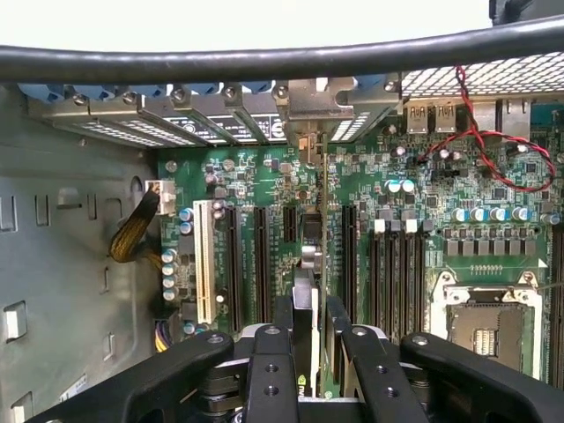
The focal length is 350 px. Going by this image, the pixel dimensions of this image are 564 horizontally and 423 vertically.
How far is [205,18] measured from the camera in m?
0.091

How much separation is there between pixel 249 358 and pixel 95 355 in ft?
0.427

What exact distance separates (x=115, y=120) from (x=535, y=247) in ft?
0.865

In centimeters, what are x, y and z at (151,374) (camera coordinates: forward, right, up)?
(8.5, -3.2, -3.9)

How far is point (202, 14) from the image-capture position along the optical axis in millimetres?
91

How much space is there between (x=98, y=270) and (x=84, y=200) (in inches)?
1.57

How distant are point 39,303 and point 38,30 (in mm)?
110

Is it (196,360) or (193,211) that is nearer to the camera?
(196,360)

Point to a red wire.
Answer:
[480, 142]

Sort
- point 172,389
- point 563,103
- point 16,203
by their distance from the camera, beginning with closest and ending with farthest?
1. point 172,389
2. point 16,203
3. point 563,103

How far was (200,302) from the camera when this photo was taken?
24.3 cm

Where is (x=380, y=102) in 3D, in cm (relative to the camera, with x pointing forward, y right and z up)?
(13.3, 3.8, 4.3)

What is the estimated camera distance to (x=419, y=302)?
241 mm

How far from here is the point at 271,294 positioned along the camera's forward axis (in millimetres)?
250

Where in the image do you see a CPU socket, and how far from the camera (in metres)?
[484, 321], 0.240 metres

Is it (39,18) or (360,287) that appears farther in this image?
(360,287)

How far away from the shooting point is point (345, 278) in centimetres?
24.4

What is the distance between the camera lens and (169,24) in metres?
0.092

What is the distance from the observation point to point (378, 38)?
0.089m
